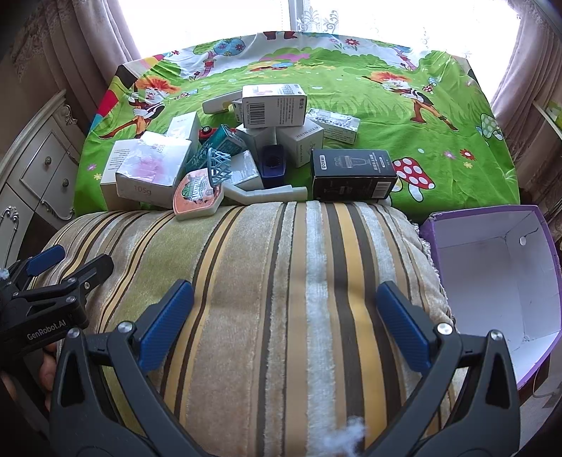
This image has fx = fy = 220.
is the camera less than 10 centimeters away from the surface at (249, 124)
Return a boolean. Answer: false
How far does the surface at (341, 357) lie from the point of view of this shot in cm? Leave out the unit. Answer: 7.7
What's the depth to the surface at (285, 268) in cm? Leave out the unit. Answer: 11.4
What's the z-distance of the surface at (226, 207) from the camera in cm? Leave out the unit. Answer: 19.0
Checking: how far is the surface at (363, 358) from the surface at (249, 124) in cm? Leave out the unit. Answer: 23.1
Seen from the camera, which is farther off, the surface at (402, 337) or the surface at (112, 253)? Answer: surface at (112, 253)
Report the depth value at the surface at (363, 358). I need it in cm. Leave out the unit. Answer: 7.6
Work out how far the surface at (402, 337) is from the surface at (112, 253). I need it in cm. Leave out the unit. Answer: 20.5
